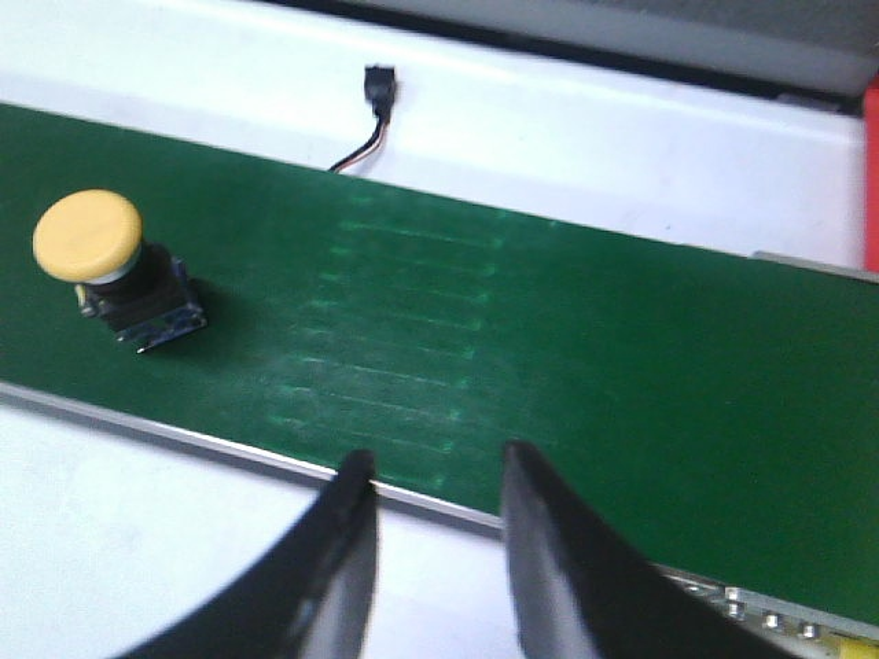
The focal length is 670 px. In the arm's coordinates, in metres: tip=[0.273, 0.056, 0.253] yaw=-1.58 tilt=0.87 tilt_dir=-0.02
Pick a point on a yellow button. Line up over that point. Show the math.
Yellow button: at (87, 236)
Going straight down, the gripper lands at: (450, 623)
Error right in the image ≈ -0.125 m
Error up in the image ≈ 0.113 m
Image right, in the arm's axes = (cos(yaw), sin(yaw)) = (cos(-1.58), sin(-1.58)) = (-0.009, -1.000)
Image up, in the arm's axes = (-sin(yaw), cos(yaw)) = (1.000, -0.009)
Move = error right × image right + error up × image up = -0.125 × (-0.009, -1.000) + 0.113 × (1.000, -0.009) = (0.114, 0.124) m
Goal = tip + move = (0.273, 0.056) + (0.114, 0.124) = (0.387, 0.180) m
Length of the move = √(0.114² + 0.124²) = 0.168 m
Lined up before moving (within 0.02 m)? 0.168 ≥ 0.02, so no
